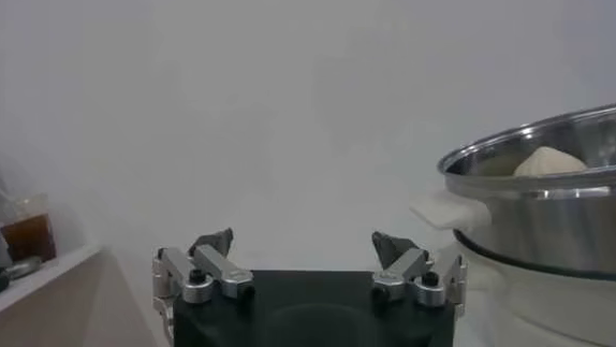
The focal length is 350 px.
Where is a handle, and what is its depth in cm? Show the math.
Position in the image: (450, 212)
Endpoints: (411, 210), (487, 210)
Size in pixels = 487 - 411 = 76 px
True size ≈ 7.3 cm
Depth = focal length * true size / size in pixels = 350 * 7.3 / 76 = 33.6 cm
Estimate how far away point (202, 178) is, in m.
0.679
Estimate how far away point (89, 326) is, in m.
0.725
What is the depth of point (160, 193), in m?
0.687
